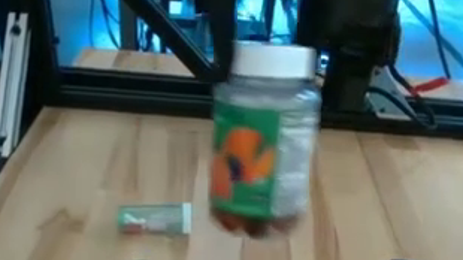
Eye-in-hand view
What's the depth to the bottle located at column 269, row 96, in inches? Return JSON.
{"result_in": 10.6}
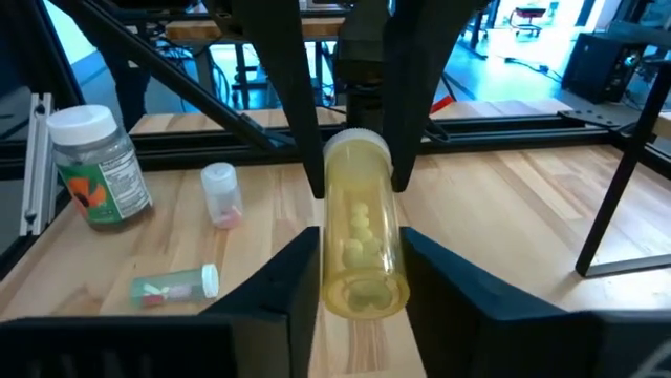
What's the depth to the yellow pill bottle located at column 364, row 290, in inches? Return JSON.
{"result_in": 3.5}
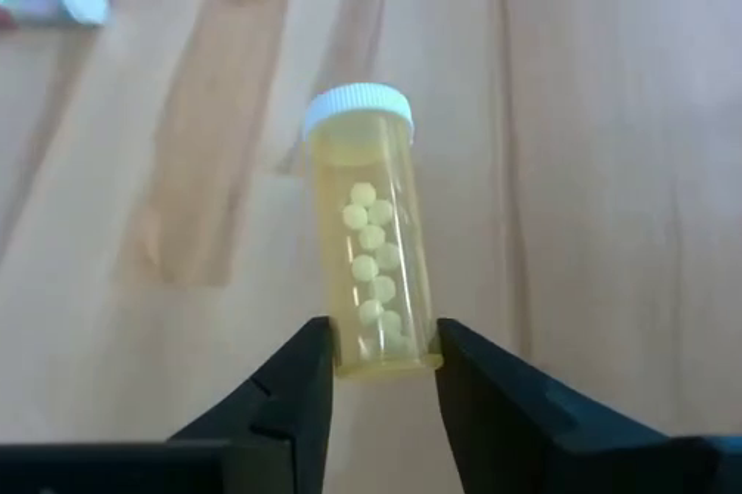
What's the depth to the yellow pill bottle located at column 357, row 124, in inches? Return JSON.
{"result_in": 4.0}
